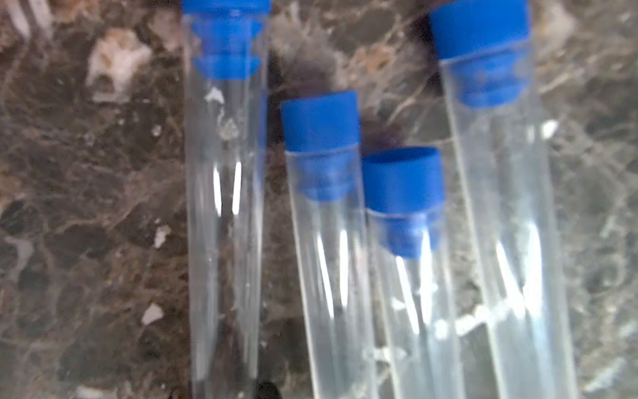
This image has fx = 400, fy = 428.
> Seen from the camera, which is farther off, the spot at pixel 419,49 or the spot at pixel 556,382?
[1] the spot at pixel 556,382
[2] the spot at pixel 419,49
[1]
> Seen from the camera, which is farther off, the spot at pixel 205,29 or the spot at pixel 334,309?
[1] the spot at pixel 205,29
[2] the spot at pixel 334,309
[2]
> What is the depth value of the spot at pixel 301,194?
[1] 9.2 centimeters
[2] 27.0 centimeters
[3] 13.1 centimeters
[4] 18.8 centimeters
[1]
> How far from the camera would you say the spot at pixel 513,292 is?
[1] 5.4 centimeters
[2] 11.0 centimeters
[3] 7.7 centimeters
[4] 3.8 centimeters
[2]
> Is the spot at pixel 556,38 more than 7.1 centimeters from where the picture was taken?
[1] No
[2] Yes
[2]
